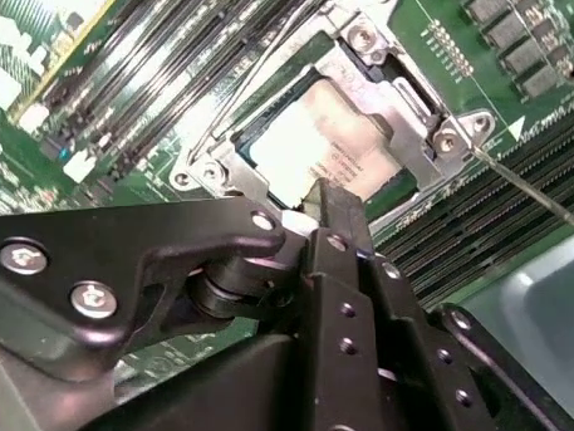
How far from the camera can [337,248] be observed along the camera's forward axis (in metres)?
0.122

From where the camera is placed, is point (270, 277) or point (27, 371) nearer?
point (27, 371)

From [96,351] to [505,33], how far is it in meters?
0.148

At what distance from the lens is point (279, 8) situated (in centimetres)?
15.9

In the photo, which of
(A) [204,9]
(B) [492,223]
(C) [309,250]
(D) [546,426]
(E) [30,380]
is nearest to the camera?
(E) [30,380]

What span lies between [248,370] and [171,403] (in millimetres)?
15

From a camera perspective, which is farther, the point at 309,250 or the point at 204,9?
the point at 204,9

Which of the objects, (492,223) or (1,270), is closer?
(1,270)

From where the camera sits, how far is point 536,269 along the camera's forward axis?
0.201 metres

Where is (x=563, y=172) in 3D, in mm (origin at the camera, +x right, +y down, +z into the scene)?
(102, -16, 181)

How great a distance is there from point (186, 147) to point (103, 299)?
116mm

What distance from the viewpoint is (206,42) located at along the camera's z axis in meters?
0.164

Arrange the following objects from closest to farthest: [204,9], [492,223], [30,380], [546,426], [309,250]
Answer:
1. [30,380]
2. [546,426]
3. [309,250]
4. [204,9]
5. [492,223]

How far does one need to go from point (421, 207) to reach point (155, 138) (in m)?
0.102

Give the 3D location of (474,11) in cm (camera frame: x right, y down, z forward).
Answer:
(5.7, -6.2, 15.3)

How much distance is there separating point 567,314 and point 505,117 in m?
0.076

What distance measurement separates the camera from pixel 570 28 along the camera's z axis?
6.29 inches

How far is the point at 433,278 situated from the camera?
0.207 m

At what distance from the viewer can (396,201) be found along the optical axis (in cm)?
18.9

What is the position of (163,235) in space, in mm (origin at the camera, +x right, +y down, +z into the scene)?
(-23, 4, 95)

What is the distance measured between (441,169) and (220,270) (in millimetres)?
107

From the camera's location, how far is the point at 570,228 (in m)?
0.195

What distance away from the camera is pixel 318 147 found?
0.572 feet
